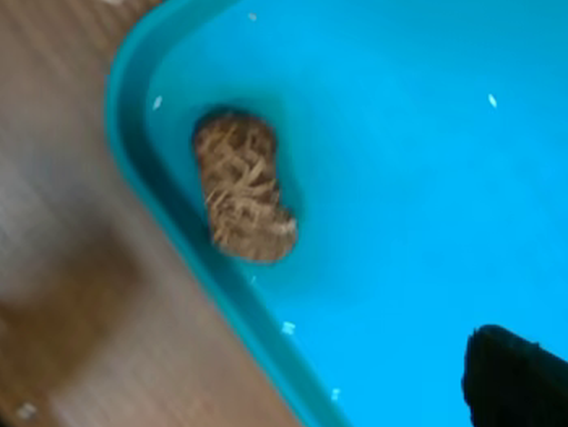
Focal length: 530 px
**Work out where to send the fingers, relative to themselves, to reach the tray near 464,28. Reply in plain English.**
0.107 m right, 0.024 m up and 0.156 m forward in the gripper frame.

